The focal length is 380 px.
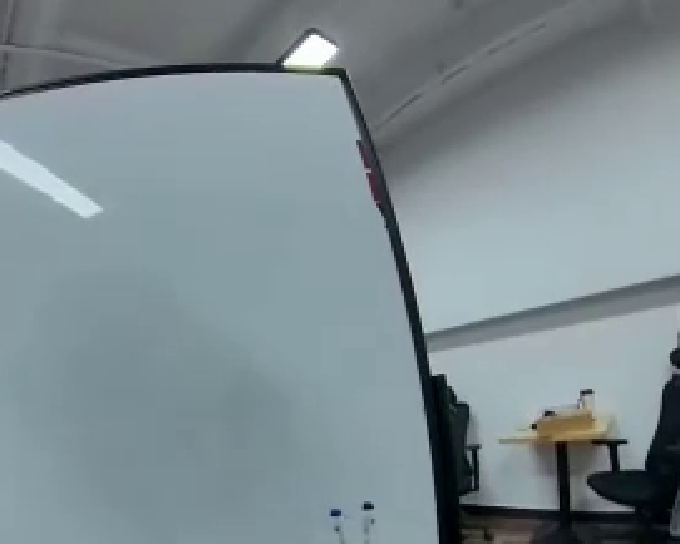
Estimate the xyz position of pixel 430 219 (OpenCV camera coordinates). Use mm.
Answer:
(721, -427, 3239)

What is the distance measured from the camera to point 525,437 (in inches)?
88.60

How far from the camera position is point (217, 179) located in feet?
1.853

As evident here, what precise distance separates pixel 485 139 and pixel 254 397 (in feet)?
9.988

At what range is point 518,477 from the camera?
8.289ft

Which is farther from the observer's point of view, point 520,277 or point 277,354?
point 520,277

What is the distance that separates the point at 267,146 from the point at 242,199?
11.1 centimetres

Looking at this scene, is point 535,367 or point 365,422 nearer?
point 365,422

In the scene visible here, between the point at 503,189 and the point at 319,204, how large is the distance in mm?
2635

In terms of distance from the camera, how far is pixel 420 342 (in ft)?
1.970

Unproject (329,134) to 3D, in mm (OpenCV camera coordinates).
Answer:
(-11, -236, 678)

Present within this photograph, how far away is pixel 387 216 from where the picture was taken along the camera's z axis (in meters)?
0.660

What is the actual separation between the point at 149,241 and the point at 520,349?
2.769m

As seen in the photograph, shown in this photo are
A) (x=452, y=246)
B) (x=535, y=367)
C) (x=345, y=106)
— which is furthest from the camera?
(x=452, y=246)

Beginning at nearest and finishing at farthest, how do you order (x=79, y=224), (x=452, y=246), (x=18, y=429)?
(x=18, y=429)
(x=79, y=224)
(x=452, y=246)

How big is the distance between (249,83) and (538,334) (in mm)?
2612

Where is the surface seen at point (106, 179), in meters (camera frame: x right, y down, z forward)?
(-0.327, -0.155, 0.500)

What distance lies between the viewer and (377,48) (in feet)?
9.183

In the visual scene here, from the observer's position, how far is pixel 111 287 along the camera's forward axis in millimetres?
448

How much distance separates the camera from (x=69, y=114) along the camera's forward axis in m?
0.517

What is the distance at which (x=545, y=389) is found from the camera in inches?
100.60

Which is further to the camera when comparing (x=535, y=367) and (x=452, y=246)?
(x=452, y=246)

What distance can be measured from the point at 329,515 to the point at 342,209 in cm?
45.9
